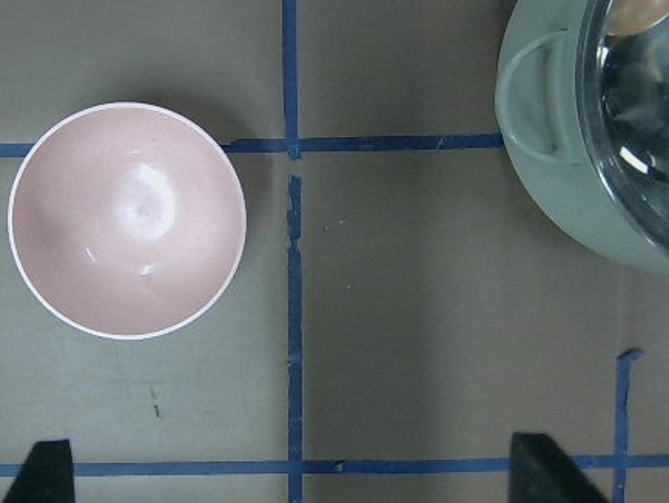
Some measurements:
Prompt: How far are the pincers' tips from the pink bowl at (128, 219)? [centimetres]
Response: 36.0 centimeters

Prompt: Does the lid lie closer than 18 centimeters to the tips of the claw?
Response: nope

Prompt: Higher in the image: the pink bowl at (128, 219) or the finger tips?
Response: the pink bowl at (128, 219)

